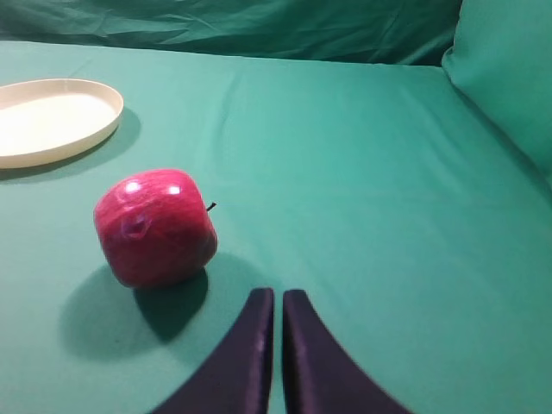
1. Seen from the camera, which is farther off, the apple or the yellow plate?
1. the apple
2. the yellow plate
2. the yellow plate
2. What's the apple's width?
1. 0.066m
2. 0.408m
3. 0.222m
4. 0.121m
1. 0.066m
